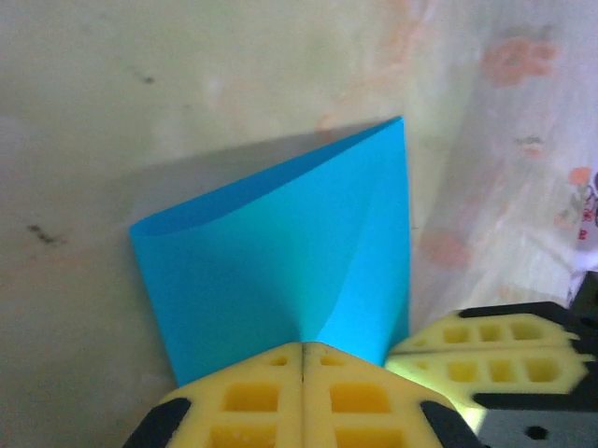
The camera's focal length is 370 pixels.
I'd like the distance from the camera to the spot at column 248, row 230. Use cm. 7.9 centimeters.
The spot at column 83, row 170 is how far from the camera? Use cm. 5.8 centimeters.
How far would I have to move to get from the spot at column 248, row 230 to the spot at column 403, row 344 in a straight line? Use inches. 3.8 inches.
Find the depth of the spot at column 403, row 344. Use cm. 14.5 centimeters.
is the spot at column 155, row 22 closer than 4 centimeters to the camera No.
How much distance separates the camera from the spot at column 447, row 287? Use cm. 18.2 centimeters.
